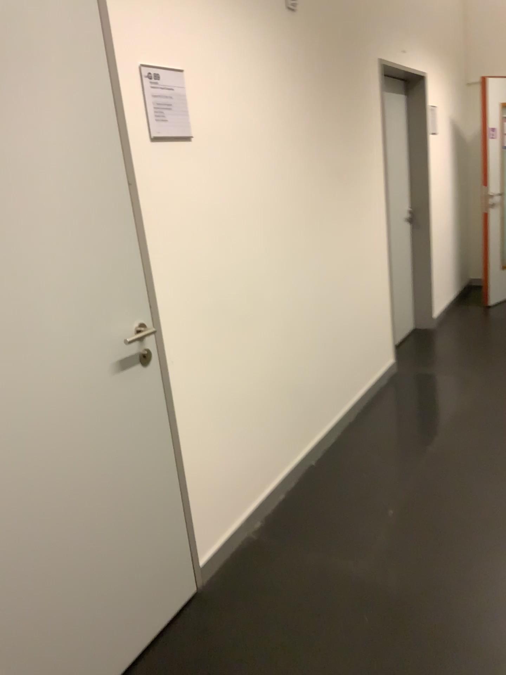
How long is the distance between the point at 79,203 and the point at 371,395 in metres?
2.47

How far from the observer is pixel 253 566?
2143 mm

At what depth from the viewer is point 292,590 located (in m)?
1.99

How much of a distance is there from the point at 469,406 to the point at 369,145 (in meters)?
1.67

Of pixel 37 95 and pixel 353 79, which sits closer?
pixel 37 95

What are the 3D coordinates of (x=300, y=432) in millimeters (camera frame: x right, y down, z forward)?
(244, 513, 2838)

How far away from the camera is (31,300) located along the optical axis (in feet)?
4.63

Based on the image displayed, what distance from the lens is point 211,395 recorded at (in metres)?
2.14

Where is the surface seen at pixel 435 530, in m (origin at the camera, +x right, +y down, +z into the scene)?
(0.72, 0.78, 2.21)

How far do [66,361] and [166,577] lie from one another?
0.89 meters

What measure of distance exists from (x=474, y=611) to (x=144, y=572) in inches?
41.8

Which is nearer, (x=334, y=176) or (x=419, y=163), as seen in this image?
(x=334, y=176)

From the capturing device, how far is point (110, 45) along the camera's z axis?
1616mm

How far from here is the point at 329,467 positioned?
9.15 ft

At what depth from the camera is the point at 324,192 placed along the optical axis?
9.61 feet

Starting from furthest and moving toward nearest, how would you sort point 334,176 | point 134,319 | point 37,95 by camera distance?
point 334,176
point 134,319
point 37,95

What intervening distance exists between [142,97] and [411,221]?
10.8ft

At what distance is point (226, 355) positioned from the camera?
2227mm

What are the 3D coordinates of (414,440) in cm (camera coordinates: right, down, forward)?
(84, 57, 293)

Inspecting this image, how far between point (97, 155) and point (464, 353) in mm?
3309

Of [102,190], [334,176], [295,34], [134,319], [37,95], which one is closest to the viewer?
[37,95]

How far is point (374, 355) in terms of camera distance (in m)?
3.75

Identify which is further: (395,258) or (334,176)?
(395,258)
